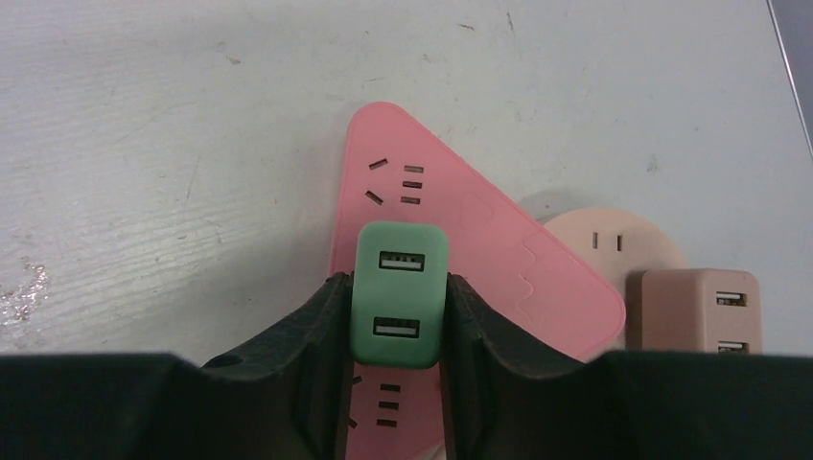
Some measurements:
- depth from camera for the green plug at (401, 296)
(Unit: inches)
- roughly 4 in
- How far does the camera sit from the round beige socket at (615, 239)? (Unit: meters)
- roughly 0.19 m
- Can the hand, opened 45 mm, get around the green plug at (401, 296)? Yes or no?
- yes
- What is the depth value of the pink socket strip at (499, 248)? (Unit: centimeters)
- roughly 16 cm
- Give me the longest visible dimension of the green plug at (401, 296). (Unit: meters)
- roughly 0.04 m
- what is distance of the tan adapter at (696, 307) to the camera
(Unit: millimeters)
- roughly 156 mm
